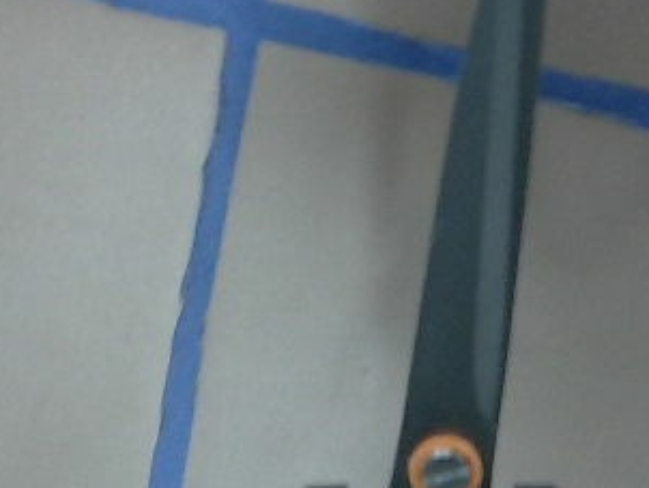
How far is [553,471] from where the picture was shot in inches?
12.24

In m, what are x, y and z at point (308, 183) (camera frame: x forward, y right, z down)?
(0.287, -0.005, -0.017)

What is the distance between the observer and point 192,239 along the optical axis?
29.3 centimetres

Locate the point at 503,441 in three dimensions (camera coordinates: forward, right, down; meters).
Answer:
(0.308, 0.056, 0.062)

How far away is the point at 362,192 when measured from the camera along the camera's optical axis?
28.7 centimetres

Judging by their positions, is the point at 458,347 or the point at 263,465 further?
the point at 263,465

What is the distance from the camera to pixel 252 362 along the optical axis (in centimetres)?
30.2

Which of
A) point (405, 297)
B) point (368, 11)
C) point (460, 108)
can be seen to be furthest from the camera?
point (405, 297)

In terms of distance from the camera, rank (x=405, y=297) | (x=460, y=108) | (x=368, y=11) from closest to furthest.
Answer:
1. (x=460, y=108)
2. (x=368, y=11)
3. (x=405, y=297)

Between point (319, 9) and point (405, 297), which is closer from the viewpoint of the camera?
point (319, 9)

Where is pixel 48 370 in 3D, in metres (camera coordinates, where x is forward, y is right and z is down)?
(0.306, -0.084, 0.039)

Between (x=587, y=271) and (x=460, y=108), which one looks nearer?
(x=460, y=108)

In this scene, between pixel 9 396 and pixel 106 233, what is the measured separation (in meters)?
0.062

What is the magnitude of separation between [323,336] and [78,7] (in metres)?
0.117

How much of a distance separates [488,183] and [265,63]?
0.153 m

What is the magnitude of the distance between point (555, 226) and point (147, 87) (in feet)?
0.405

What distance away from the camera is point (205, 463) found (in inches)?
12.28

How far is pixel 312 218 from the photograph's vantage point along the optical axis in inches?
11.40

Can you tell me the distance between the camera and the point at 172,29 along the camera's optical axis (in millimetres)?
276

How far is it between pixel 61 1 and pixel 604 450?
209 mm

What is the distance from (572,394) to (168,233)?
132 mm

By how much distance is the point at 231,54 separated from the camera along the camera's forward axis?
0.277 metres

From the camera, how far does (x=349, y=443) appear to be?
30.9cm
